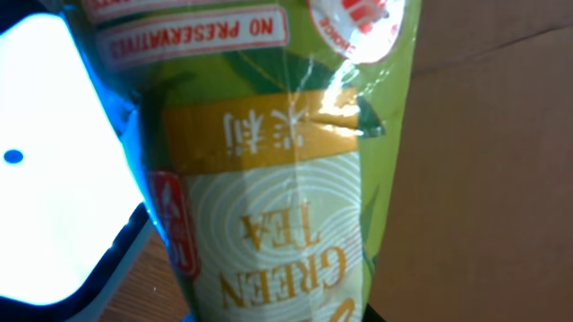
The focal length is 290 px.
**Depth of the point at 461,114 from the viewer?**
18.8 cm

**How long would a straight line from the point at 467,49 to the point at 461,114 be?**
4.6 cm

**Seen from the camera, which is farther off, the point at 467,49 or the point at 571,217?**
the point at 571,217

**what depth is the point at 507,63 at**
16.1 cm

**Need depth of the point at 445,237 from the camera.**
29.8 cm

